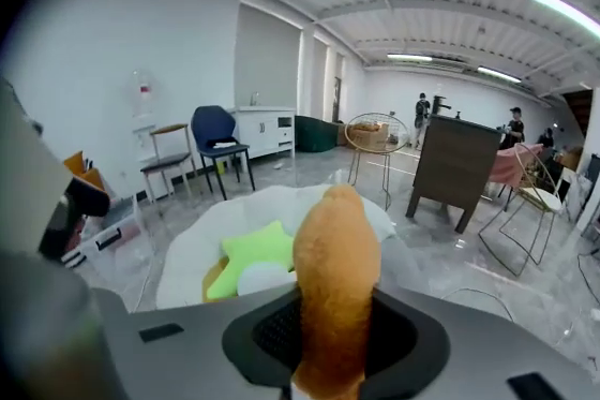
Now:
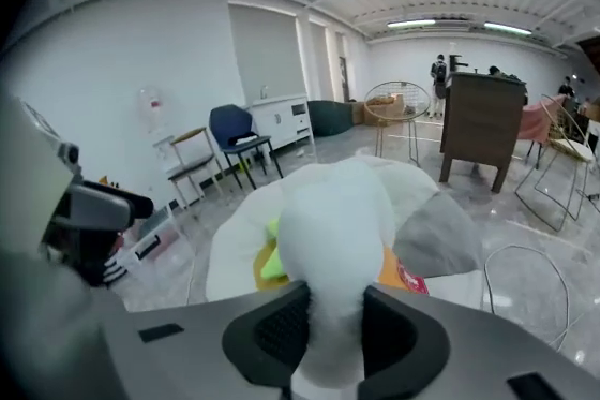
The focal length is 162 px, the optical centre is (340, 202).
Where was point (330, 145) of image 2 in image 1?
[310, 162]
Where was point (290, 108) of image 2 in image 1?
[277, 120]
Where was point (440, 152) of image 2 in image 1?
[412, 186]
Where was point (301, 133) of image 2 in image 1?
[283, 145]
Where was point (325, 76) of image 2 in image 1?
[318, 94]
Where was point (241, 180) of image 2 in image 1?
[213, 184]
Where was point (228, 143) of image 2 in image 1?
[206, 145]
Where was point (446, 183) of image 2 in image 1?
[411, 219]
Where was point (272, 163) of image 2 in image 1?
[247, 172]
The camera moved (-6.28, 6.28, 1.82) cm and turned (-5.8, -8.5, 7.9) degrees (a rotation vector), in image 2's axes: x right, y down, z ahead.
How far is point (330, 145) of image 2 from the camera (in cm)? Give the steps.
Same point in image 1: (310, 162)
Lens distortion: small
Without the rotation = (310, 162) rotated by (5.8, 8.5, -7.9) degrees = (327, 148)
Shift in x = 327 - 330 = -3 px, too small to triangulate
Depth by eye ~ 234.1 cm
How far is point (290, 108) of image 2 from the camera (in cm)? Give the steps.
Same point in image 1: (277, 120)
Lens distortion: too large to triangulate
Depth by eye ~ 205.7 cm
